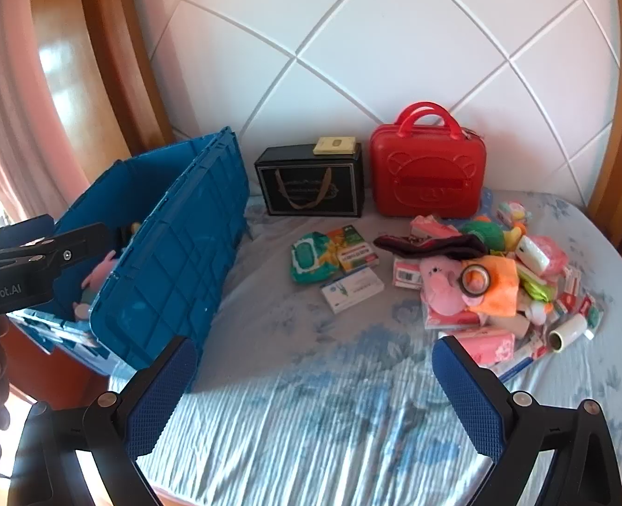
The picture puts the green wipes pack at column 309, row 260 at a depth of twenty-six inches.
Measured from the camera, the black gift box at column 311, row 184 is twenty-nine inches away.
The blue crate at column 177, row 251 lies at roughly sixteen inches from the camera.
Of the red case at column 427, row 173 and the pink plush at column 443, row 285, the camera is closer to the pink plush.
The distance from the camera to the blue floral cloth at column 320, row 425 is sixteen inches.
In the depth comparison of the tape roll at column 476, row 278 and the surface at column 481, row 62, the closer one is the tape roll at column 476, row 278.
